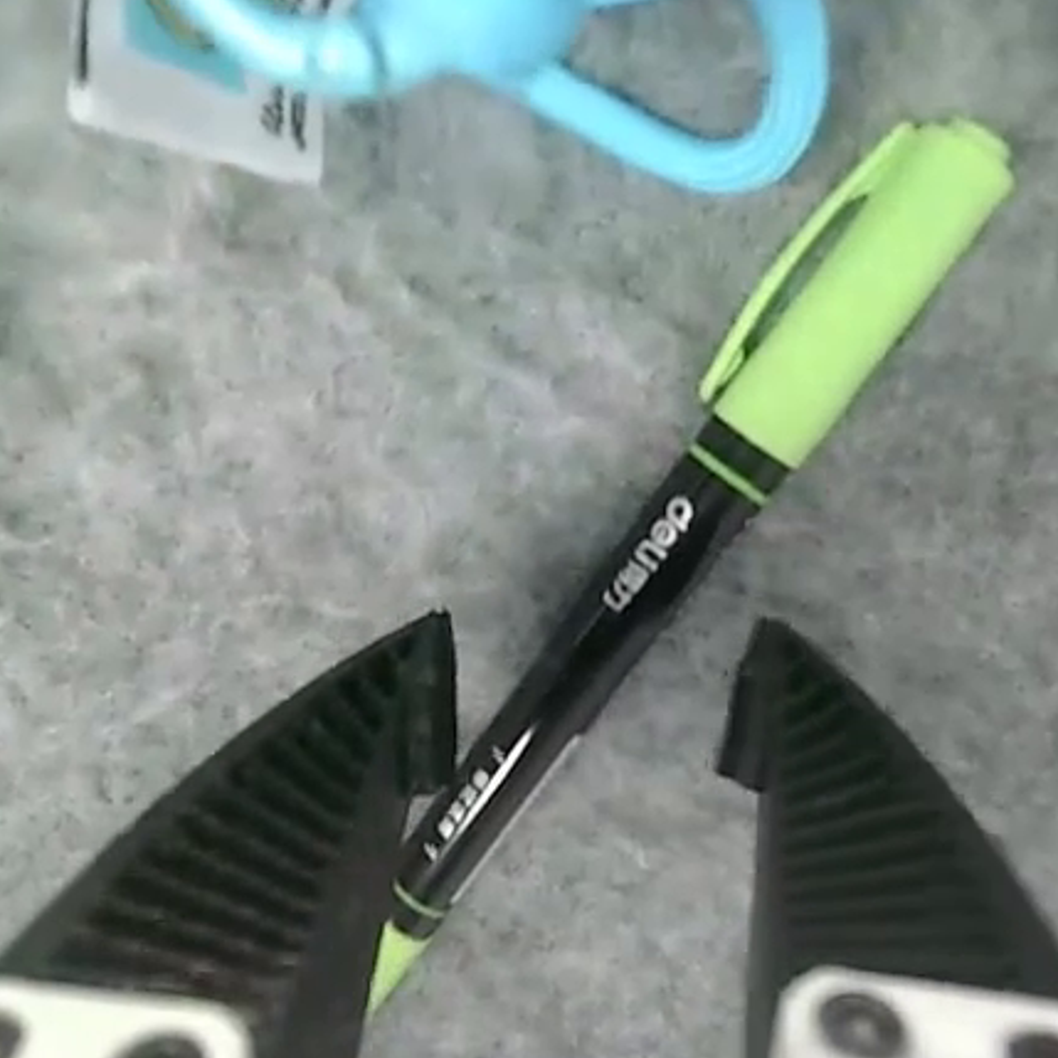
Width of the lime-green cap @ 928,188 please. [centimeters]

1.5 cm

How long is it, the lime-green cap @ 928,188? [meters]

0.041 m

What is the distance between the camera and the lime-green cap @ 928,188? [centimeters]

12.0 cm

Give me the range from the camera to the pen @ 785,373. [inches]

4.8 in

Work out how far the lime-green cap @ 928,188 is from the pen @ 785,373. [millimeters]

25 mm

